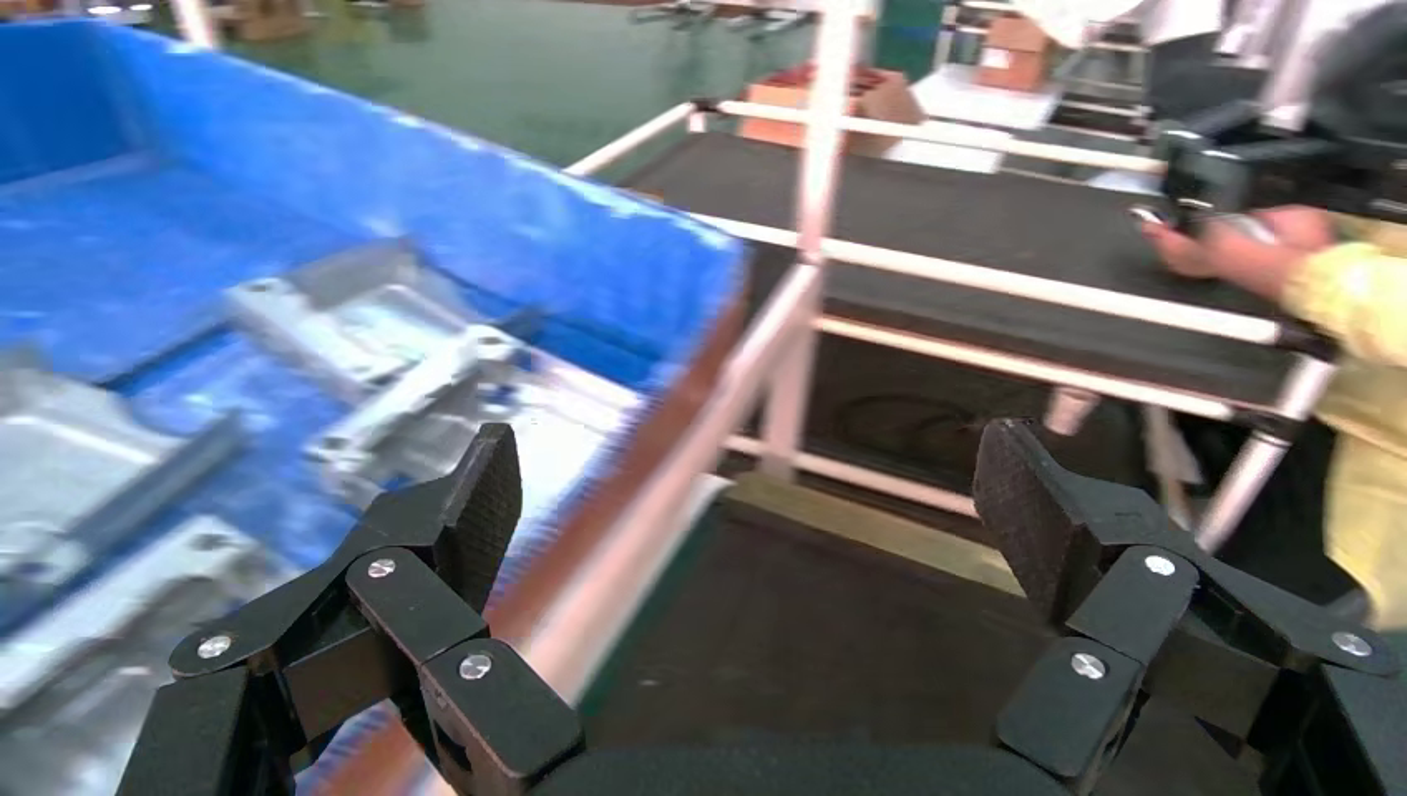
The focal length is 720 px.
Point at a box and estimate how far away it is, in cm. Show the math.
Position in the image: (1012, 62)
Opposite edges: (983, 46), (1048, 61)
Apparent size = sqrt((1048 - 983)**2 + (61 - 46)**2) = 67 px
Actual size ~ 26.2 cm
Depth = focal length * actual size / apparent size = 720 * 26.2 / 67 = 281.6 cm
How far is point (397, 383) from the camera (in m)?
0.331
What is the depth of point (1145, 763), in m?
0.451
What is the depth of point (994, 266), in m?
1.114
